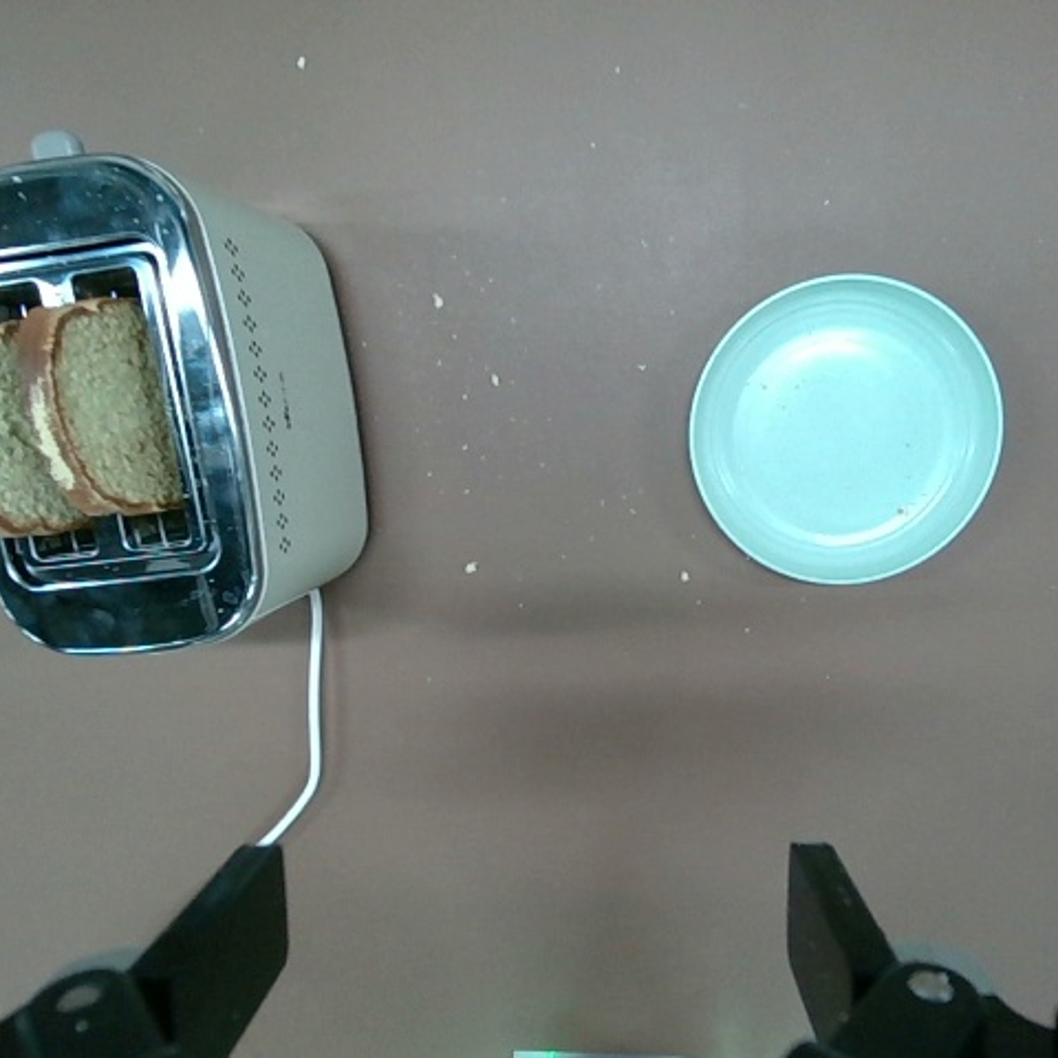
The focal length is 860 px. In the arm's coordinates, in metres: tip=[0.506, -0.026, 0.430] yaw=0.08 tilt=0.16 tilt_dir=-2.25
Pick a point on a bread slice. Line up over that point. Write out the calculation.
Bread slice: pixel (98, 413)
Spot straight below the gripper: (646, 501)
Gap right in the image: about -0.248 m
Gap up in the image: about 0.076 m
Image right, in the arm's axes = (cos(yaw), sin(yaw)) = (cos(0.08), sin(0.08)) = (0.997, 0.080)
Image up, in the arm's axes = (-sin(yaw), cos(yaw)) = (-0.080, 0.997)
Move = gap right * image right + gap up * image up = -0.248 * (0.997, 0.080) + 0.076 * (-0.080, 0.997) = (-0.253, 0.056) m
Target = tip + move = (0.506, -0.026) + (-0.253, 0.056) = (0.253, 0.030) m
Length of the move = sqrt((-0.253)^2 + 0.056^2) = 0.259 m
Lined up already (within 0.02 m)? 0.259 >= 0.02, so no
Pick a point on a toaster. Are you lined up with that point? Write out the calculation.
Toaster: pixel (69, 225)
Spot straight below the gripper: (646, 501)
Gap right in the image: about -0.267 m
Gap up in the image: about 0.165 m
Image right, in the arm's axes = (cos(yaw), sin(yaw)) = (cos(0.08), sin(0.08)) = (0.997, 0.080)
Image up, in the arm's axes = (-sin(yaw), cos(yaw)) = (-0.080, 0.997)
Move = gap right * image right + gap up * image up = -0.267 * (0.997, 0.080) + 0.165 * (-0.080, 0.997) = (-0.279, 0.143) m
Target = tip + move = (0.506, -0.026) + (-0.279, 0.143) = (0.227, 0.117) m
Length of the move = sqrt((-0.279)^2 + 0.143^2) = 0.314 m
Lined up (within 0.02 m)? 0.314 >= 0.02, so no
